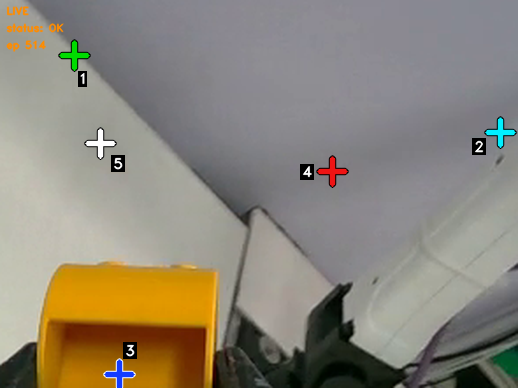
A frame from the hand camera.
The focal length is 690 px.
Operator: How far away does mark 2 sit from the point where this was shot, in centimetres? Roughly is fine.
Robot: 77 cm.
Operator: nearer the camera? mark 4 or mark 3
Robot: Mark 3.
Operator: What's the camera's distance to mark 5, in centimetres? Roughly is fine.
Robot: 64 cm.
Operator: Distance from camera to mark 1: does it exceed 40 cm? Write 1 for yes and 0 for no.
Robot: 1
